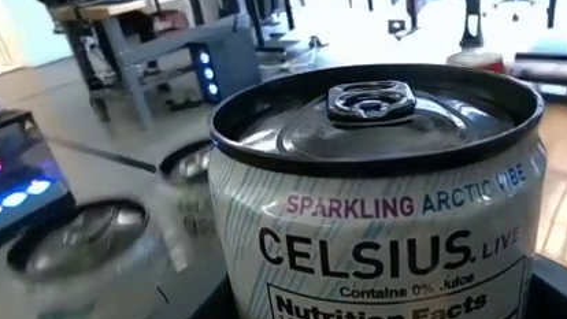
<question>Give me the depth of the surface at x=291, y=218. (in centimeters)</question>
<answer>6.2 centimeters</answer>
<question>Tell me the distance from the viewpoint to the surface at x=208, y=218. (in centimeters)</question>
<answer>21.9 centimeters</answer>
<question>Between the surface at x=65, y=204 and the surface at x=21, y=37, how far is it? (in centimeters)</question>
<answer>303.1 centimeters</answer>
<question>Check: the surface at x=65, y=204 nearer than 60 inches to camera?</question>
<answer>no</answer>
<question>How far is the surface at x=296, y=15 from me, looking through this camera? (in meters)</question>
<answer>5.070 meters</answer>
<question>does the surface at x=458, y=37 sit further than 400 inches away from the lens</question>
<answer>no</answer>
